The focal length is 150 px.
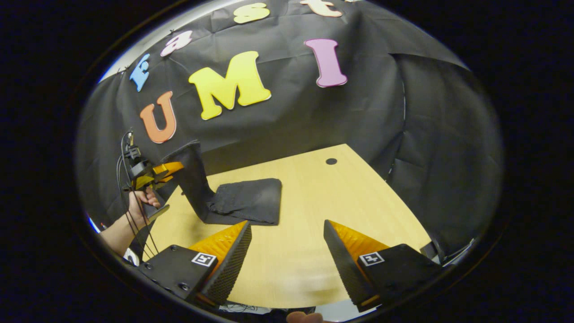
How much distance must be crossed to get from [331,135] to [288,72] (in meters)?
0.422

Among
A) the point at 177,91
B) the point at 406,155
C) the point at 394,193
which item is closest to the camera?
the point at 394,193

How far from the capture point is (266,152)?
74.8cm

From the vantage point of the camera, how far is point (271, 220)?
16.53 inches

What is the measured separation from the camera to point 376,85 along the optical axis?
56.5 cm

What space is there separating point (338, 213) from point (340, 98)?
0.589 meters

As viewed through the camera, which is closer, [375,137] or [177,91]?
[177,91]

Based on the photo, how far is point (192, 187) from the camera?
40.3cm

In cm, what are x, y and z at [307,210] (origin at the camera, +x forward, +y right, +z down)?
(44.5, 6.4, 16.5)

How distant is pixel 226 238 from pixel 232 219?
41.3 cm

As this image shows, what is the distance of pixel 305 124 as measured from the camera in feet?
2.186

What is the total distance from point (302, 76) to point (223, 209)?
70.5 centimetres

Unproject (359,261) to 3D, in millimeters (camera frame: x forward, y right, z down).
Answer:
(65, 46, 71)

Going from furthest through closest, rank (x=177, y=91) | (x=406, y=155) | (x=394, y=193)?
(x=406, y=155)
(x=177, y=91)
(x=394, y=193)

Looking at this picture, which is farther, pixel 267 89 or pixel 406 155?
pixel 406 155

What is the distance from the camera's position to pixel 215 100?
1.777ft

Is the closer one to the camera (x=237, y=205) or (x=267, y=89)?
(x=237, y=205)

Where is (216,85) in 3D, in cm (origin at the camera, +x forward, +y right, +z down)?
(50.0, -32.6, -41.5)

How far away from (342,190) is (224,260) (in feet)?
1.561

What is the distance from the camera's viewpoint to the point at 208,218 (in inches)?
18.82

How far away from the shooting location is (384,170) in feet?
2.873

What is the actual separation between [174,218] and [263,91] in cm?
81.4

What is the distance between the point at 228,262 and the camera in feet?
0.236
